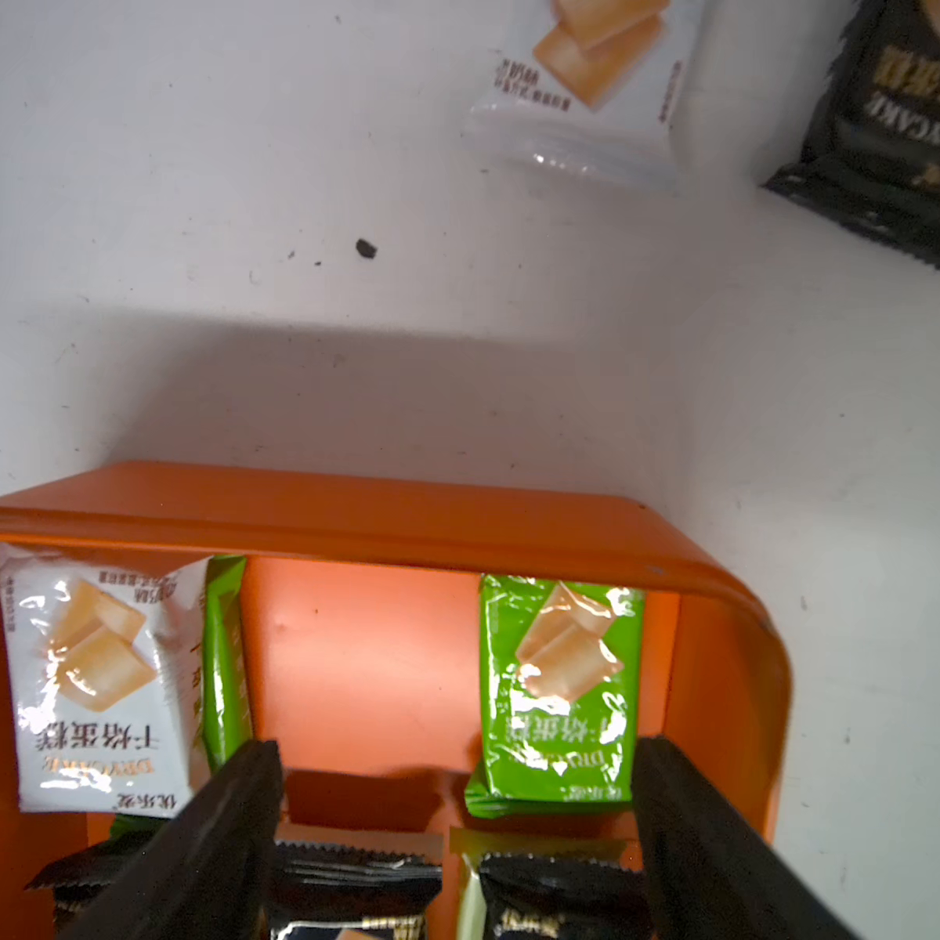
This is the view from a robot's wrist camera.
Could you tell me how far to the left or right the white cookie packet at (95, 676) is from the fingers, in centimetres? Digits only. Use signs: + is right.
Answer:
-9.0
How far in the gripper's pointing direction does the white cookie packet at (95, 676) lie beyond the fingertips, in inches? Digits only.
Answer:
1.3
